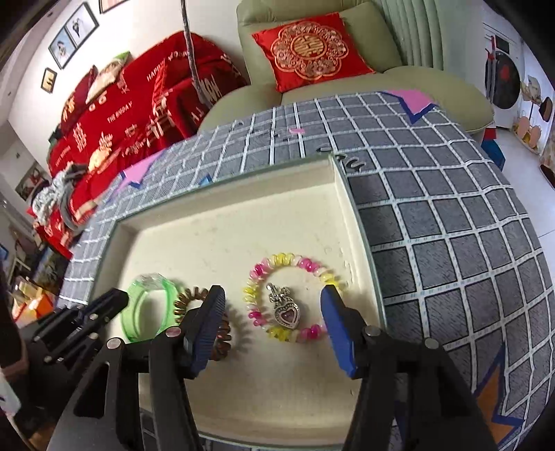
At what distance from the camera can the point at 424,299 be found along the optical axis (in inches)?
4.61

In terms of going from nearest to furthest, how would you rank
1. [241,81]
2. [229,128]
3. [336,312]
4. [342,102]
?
1. [336,312]
2. [342,102]
3. [229,128]
4. [241,81]

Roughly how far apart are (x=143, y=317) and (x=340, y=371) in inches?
7.33

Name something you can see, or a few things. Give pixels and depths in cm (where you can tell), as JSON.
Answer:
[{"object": "silver heart pendant", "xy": [285, 312], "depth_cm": 13.9}, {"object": "tablecloth", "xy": [451, 207], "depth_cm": 14.4}, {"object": "bangle", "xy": [149, 305]}]

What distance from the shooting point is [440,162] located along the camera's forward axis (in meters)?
0.174

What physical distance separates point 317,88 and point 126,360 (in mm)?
832

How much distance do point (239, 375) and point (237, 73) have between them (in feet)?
4.939

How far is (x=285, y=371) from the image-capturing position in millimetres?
121

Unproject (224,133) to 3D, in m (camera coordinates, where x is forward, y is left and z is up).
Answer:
(0.346, 0.084, 0.187)

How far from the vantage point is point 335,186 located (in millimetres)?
192

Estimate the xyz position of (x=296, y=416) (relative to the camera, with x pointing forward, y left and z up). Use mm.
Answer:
(101, -16, -115)

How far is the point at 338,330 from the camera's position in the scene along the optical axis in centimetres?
8.3

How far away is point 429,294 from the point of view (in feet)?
0.385

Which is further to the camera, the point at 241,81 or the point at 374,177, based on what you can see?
the point at 241,81

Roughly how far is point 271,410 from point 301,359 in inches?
1.71

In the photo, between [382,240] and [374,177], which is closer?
[382,240]

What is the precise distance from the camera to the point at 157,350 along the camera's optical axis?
0.062 m

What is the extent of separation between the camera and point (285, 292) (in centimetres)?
14.8
